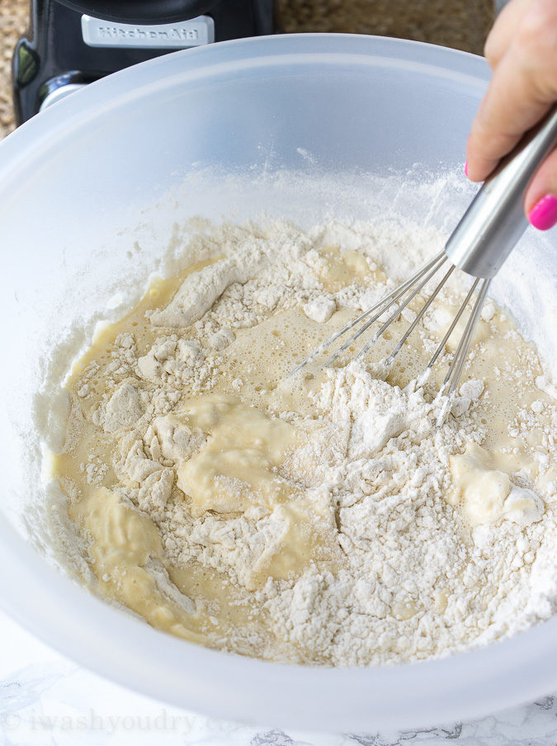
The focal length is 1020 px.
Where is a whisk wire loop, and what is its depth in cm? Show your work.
Pixel: (401, 304)
Edge pixels: (292, 370), (482, 304)
Apparent size = sqrt((482 - 292)^2 + (370 - 304)^2) = 201 px
Physical size: about 7.5 cm
Depth = focal length * physical size / apparent size = 1020 * 7.5 / 201 = 38.1 cm
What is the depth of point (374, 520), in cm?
35.3
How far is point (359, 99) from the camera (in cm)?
41.1
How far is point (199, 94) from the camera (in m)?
0.401
